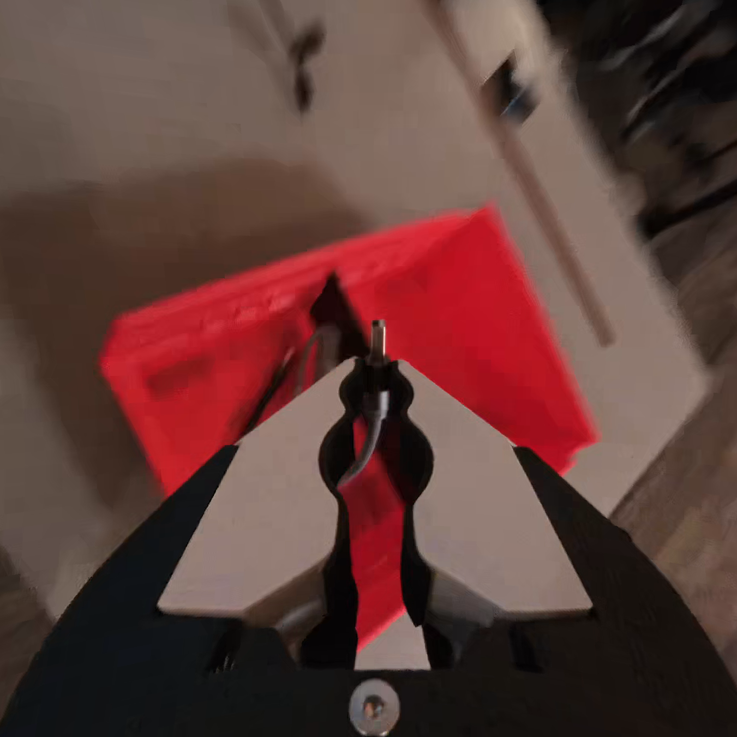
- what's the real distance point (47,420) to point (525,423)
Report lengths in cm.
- about 36.6 cm
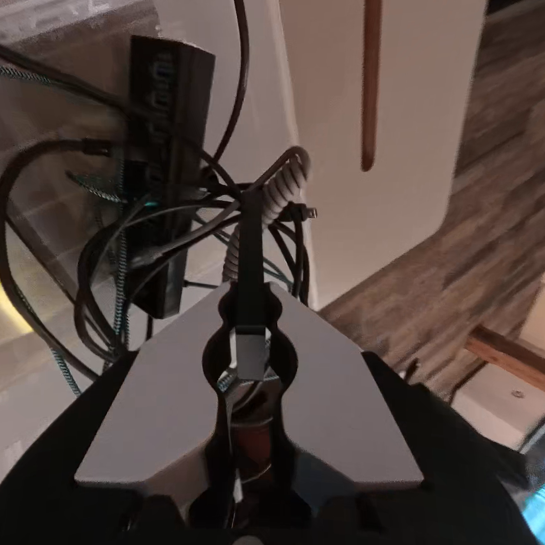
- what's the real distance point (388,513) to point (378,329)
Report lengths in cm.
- about 223.3 cm
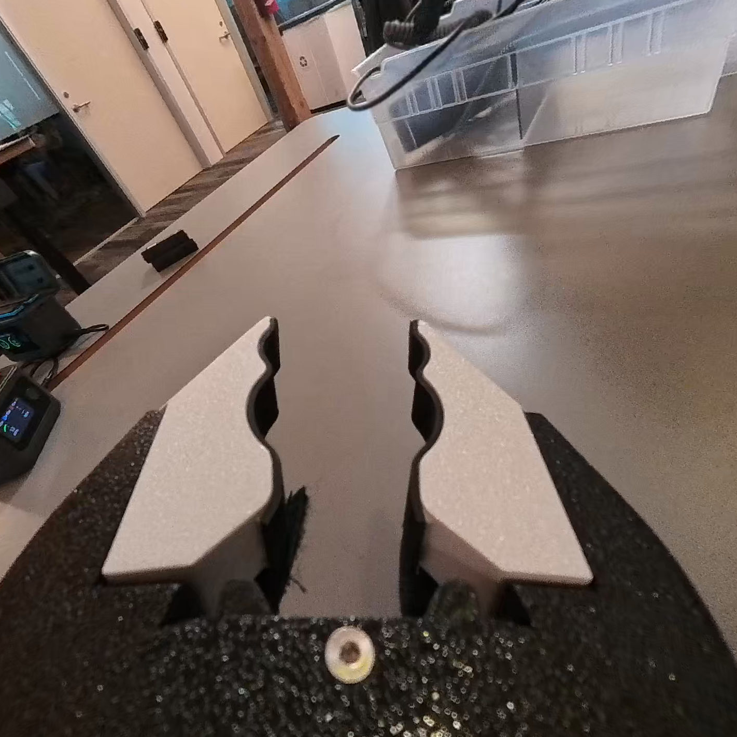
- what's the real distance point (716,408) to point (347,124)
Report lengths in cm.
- about 67.8 cm
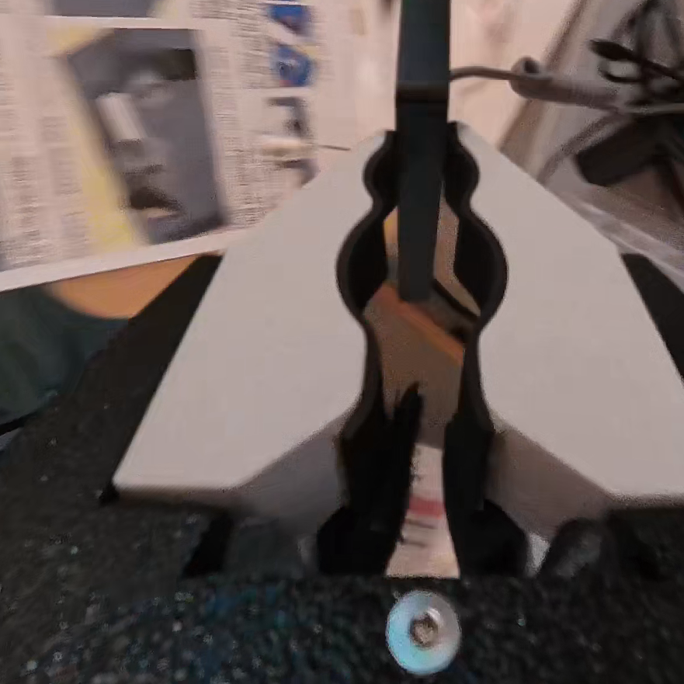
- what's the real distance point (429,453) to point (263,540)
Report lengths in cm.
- about 58.1 cm
